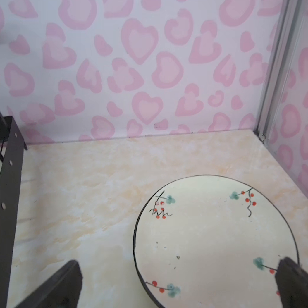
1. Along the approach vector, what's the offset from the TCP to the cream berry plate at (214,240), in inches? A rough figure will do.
5
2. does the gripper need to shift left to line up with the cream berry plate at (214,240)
no
